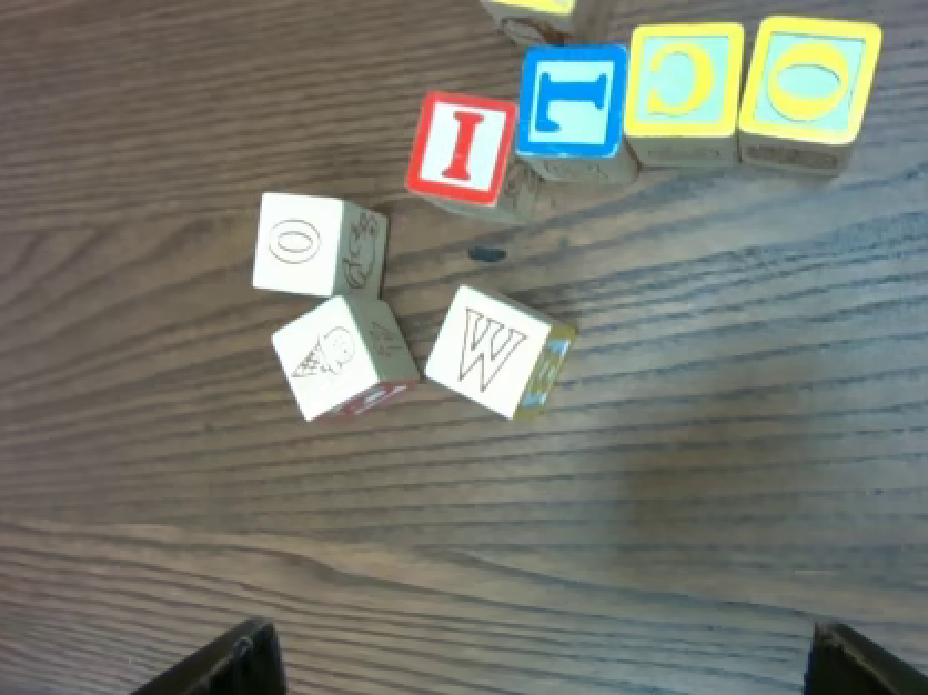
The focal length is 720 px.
Q: my fingertips and the blue-bordered block at pixel [573, 147], less than 0.062 m apart?
A. No
B. Yes
A: A. No
Q: Determine the axial distance between the fingertips and the pale block at pixel [320, 240].
A. 0.070 m
B. 0.150 m
C. 0.033 m
D. 0.319 m
A: B. 0.150 m
Q: Gripper needs to face the pale block at pixel [320, 240]. What's the shift across and up/down?
A. 0.069 m to the right, 0.023 m up
B. 0.069 m to the left, 0.023 m down
C. 0.069 m to the right, 0.023 m down
D. 0.069 m to the left, 0.023 m up
A: D. 0.069 m to the left, 0.023 m up
